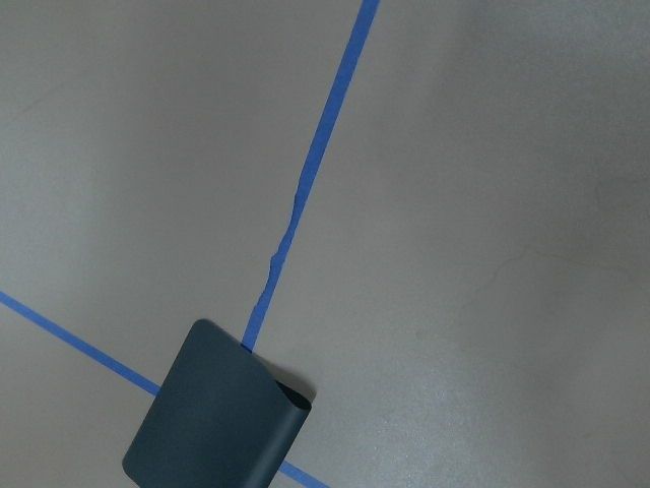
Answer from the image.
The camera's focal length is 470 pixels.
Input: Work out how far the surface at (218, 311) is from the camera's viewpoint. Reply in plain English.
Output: It's about 13.2 inches away.
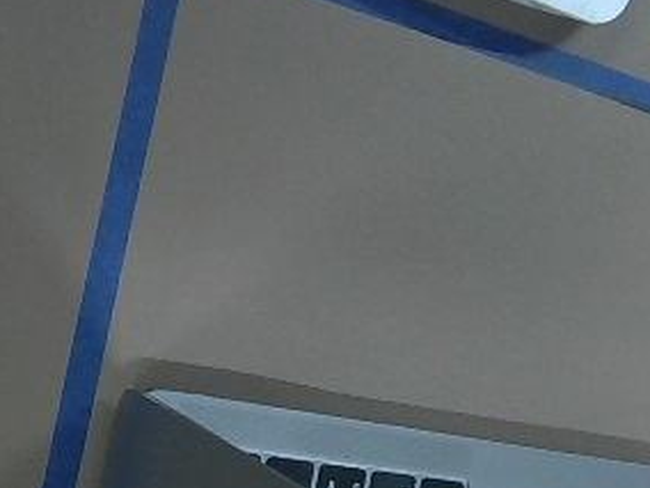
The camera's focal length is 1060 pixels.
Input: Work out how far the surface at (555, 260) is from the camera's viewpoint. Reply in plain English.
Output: It's about 14.7 inches away.
